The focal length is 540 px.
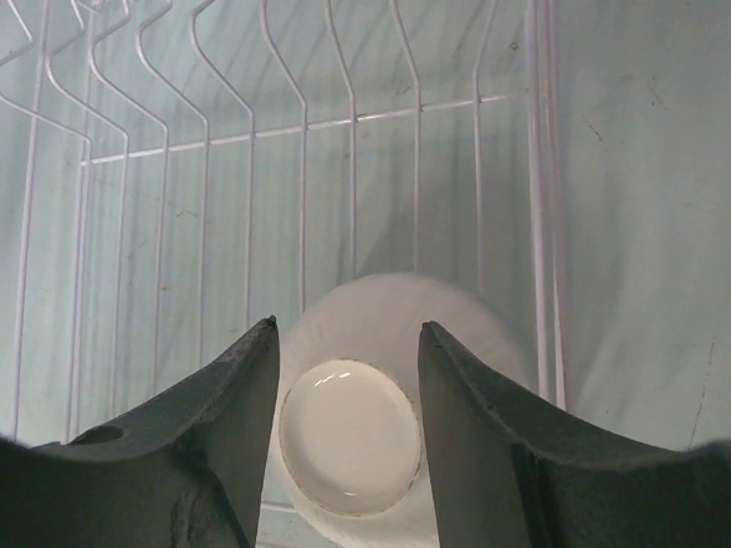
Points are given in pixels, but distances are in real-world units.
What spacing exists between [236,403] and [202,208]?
251mm

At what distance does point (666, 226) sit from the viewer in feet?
0.758

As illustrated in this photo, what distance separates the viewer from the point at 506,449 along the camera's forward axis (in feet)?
0.222

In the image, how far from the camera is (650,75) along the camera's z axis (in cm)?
24.0

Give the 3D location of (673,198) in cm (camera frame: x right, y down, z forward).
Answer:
(13.2, -3.3, 23.1)

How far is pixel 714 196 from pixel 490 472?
0.682ft

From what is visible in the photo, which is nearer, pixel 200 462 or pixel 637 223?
pixel 200 462

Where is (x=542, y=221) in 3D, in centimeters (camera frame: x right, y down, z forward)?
(8.2, -2.4, 25.0)

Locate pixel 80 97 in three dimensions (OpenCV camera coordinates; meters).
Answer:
(-0.205, -0.127, 0.376)

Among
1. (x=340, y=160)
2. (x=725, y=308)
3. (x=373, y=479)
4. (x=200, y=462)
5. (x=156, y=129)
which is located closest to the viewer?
(x=200, y=462)

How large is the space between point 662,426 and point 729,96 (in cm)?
14.2

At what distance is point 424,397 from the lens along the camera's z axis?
13.4cm

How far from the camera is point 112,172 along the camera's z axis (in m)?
0.356

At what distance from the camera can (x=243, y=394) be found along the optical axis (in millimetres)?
98

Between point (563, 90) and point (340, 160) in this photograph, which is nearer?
point (563, 90)

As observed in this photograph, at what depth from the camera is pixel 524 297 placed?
0.250 meters

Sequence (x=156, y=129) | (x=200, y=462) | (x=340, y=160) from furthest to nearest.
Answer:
(x=156, y=129) → (x=340, y=160) → (x=200, y=462)

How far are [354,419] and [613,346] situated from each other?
125 mm

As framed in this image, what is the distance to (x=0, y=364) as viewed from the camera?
378mm

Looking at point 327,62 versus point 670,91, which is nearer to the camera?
point 670,91

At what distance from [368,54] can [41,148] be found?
0.259m

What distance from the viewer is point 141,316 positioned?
0.334m

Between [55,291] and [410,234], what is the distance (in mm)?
258
